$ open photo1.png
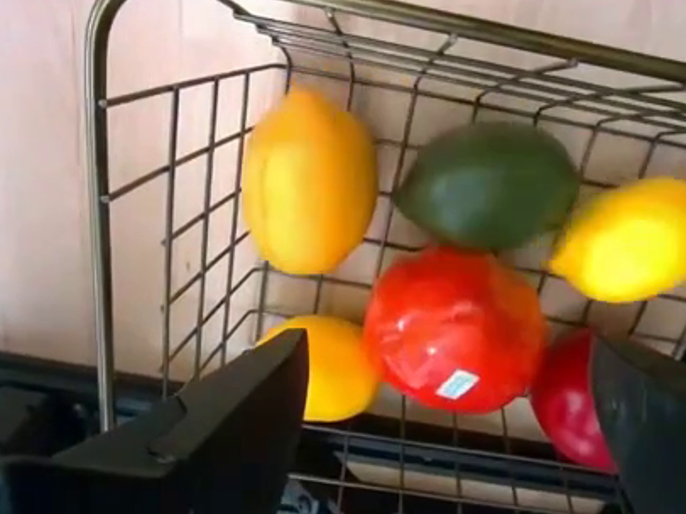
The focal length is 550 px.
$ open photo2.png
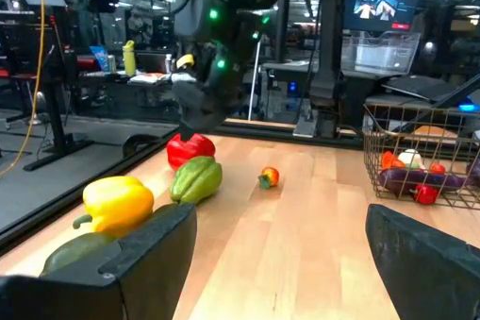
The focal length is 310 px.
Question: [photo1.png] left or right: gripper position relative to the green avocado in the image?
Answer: left

